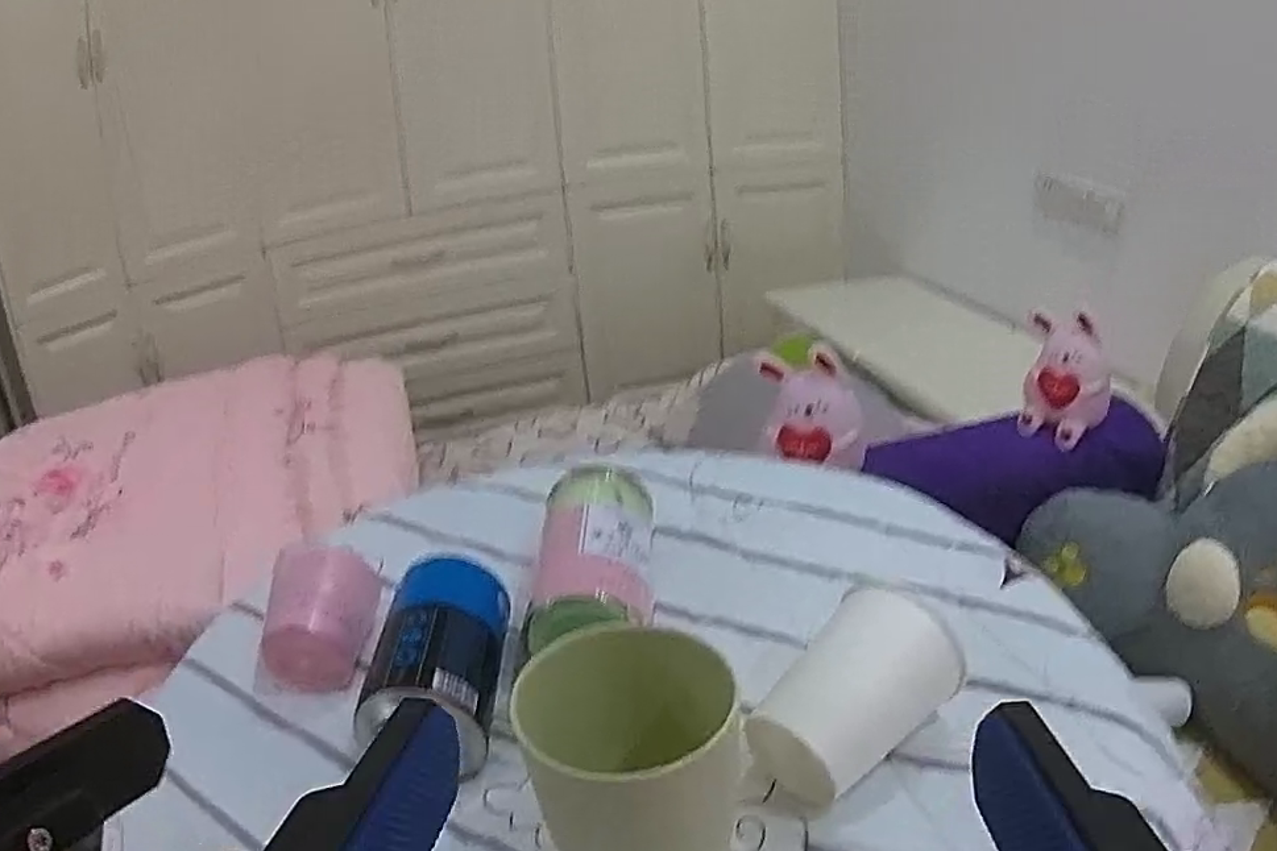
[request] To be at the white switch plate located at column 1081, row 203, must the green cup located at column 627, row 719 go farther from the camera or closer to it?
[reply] farther
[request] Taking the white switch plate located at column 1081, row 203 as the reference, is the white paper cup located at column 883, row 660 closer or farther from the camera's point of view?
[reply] closer
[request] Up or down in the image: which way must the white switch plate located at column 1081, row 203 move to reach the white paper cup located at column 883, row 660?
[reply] down
